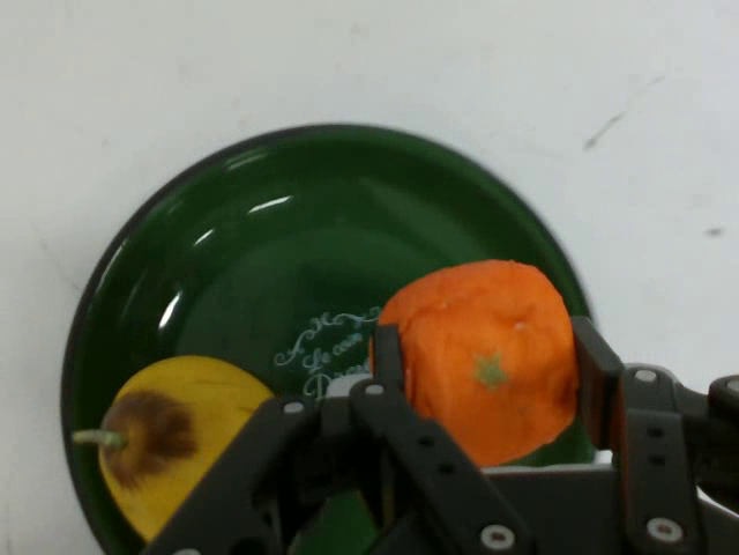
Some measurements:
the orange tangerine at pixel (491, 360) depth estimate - 17.3 centimeters.
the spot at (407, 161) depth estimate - 29.4 centimeters.
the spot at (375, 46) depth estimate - 32.1 centimeters.
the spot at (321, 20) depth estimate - 32.3 centimeters.
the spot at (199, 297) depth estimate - 30.2 centimeters.
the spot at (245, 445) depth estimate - 12.7 centimeters.
